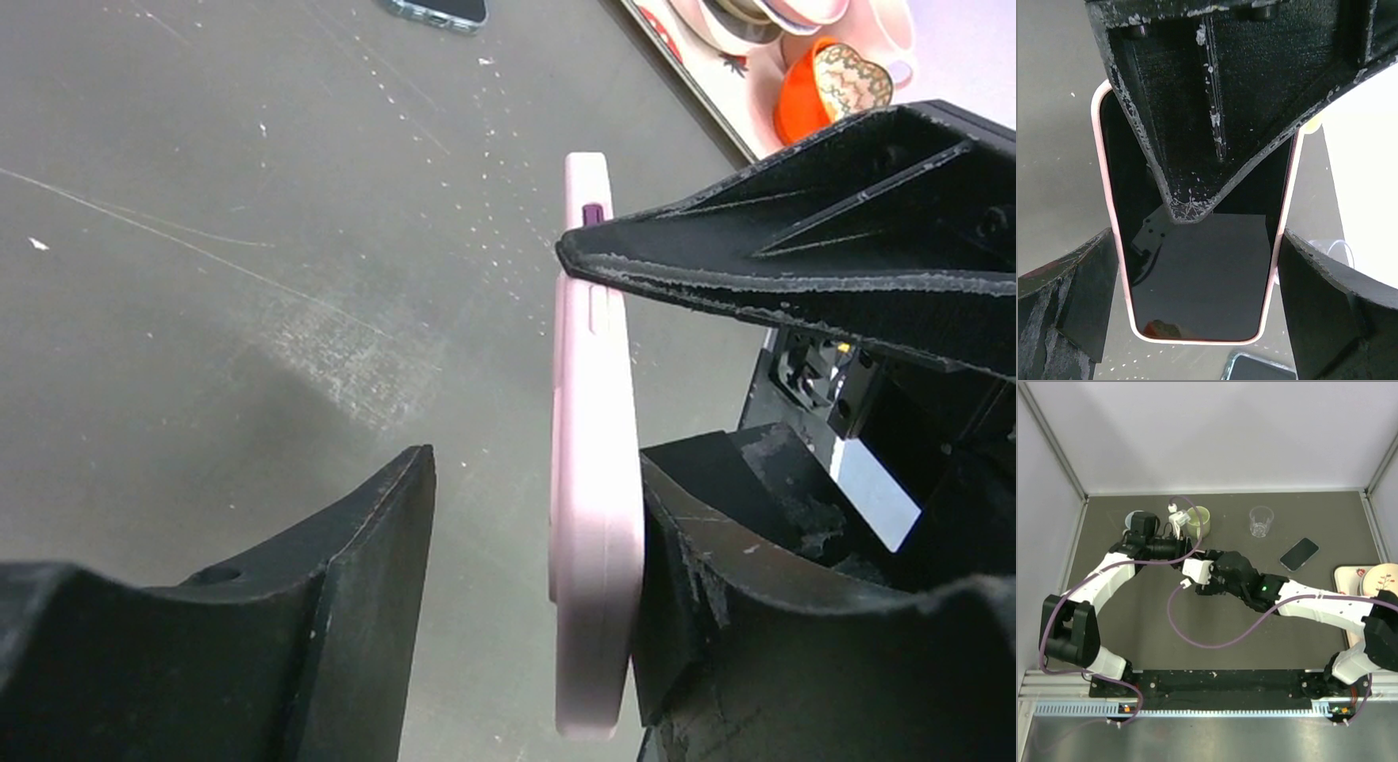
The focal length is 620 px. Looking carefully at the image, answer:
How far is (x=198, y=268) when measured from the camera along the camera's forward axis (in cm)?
27.6

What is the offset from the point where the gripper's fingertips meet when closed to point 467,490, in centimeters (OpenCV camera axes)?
(-2.7, 4.0, 18.6)

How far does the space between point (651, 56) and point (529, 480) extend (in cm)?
36.4

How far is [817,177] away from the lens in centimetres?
13.8

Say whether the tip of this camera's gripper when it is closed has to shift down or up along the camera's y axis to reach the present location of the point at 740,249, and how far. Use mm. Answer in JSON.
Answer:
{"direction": "up", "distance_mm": 46}

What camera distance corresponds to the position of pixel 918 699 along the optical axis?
39 mm

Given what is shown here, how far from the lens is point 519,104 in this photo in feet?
1.335

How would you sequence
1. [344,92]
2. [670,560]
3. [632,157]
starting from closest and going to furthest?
[670,560], [344,92], [632,157]

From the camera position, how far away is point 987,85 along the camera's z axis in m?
0.649

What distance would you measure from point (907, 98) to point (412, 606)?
32.05 inches

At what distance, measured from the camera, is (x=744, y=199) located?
0.138 metres

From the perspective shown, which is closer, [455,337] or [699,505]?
[699,505]

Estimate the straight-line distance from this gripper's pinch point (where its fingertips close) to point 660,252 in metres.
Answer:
0.058

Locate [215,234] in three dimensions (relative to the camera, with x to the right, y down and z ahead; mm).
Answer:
(-138, -68, 283)

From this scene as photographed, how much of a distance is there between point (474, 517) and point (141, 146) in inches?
9.29

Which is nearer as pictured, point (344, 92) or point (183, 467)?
point (183, 467)

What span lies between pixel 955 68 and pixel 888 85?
15.6cm

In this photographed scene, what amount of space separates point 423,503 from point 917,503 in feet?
0.425

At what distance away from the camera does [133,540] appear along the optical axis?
245mm

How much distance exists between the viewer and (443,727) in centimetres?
30.4

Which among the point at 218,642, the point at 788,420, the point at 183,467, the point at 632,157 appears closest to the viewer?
the point at 218,642

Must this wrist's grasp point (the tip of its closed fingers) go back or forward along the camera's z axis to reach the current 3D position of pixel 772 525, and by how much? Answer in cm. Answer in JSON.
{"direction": "forward", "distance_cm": 2.1}

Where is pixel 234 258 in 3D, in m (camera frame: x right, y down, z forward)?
(-0.131, -0.057, 0.286)

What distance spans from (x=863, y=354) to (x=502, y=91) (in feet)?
1.010

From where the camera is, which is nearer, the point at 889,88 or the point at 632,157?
the point at 632,157

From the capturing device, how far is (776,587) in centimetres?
7.0

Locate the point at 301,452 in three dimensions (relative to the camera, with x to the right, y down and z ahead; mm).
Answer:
(-100, 33, 289)
